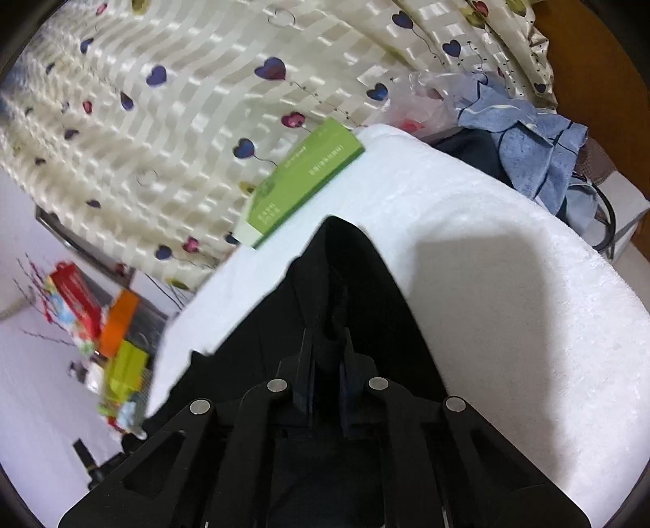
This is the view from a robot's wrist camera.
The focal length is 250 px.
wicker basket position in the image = Not in frame
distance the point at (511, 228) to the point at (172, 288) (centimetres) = 86.3
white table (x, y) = (508, 284)
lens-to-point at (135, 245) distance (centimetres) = 47.1
